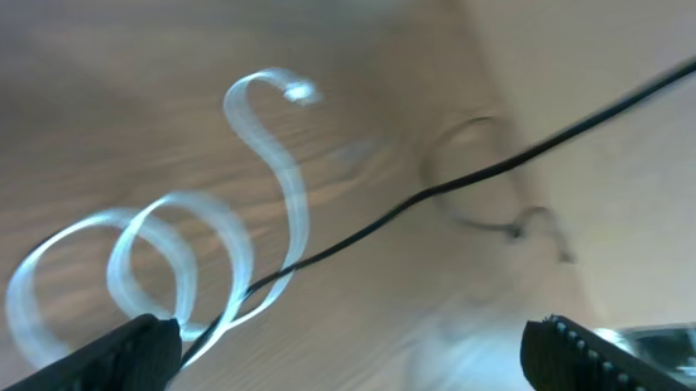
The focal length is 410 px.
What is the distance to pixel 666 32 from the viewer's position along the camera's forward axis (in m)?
0.63

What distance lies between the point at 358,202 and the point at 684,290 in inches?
25.97

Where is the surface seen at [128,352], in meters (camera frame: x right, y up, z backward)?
(-0.044, -0.031, -0.082)

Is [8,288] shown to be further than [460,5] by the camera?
No

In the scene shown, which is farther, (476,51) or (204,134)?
(476,51)

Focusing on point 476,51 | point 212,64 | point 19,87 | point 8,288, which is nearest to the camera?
point 8,288

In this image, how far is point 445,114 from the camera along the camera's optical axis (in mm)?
642

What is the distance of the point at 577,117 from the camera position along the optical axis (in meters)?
0.75

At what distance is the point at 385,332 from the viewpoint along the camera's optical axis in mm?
422

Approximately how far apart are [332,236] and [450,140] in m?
0.31

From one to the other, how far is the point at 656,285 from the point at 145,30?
2.897ft

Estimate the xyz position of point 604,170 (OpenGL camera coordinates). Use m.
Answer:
(0.472, 0.045, -0.742)

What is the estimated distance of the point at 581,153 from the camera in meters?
0.76

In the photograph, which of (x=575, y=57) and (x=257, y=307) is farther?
(x=575, y=57)

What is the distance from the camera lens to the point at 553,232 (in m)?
0.81

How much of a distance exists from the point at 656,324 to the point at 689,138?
35.1 cm

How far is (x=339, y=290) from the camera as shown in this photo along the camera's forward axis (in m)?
0.40

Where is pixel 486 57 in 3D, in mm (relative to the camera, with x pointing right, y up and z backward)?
(283, 281, -827)

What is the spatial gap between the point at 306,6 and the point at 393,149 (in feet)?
0.66

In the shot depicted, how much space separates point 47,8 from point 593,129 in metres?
0.80

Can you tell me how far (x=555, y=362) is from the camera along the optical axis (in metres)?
0.09

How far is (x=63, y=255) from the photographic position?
254mm

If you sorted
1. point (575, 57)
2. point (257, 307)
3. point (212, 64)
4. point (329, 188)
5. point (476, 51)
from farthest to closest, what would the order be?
point (476, 51), point (575, 57), point (329, 188), point (212, 64), point (257, 307)
